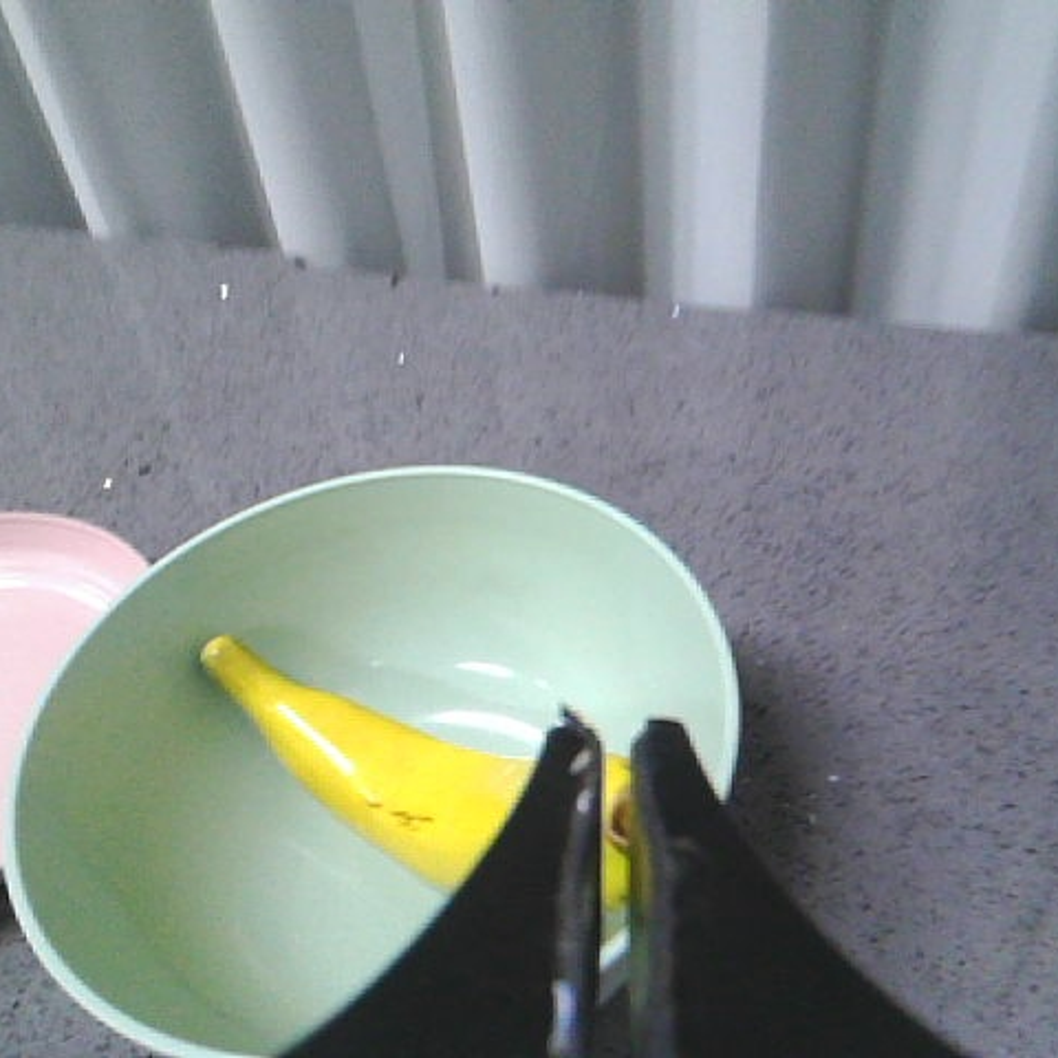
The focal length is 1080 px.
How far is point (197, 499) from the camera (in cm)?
50.8
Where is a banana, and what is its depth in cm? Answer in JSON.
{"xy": [430, 799], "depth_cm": 32.3}
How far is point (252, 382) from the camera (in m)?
0.576
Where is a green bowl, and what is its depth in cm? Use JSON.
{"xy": [206, 909], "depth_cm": 31.7}
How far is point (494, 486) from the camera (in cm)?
36.3
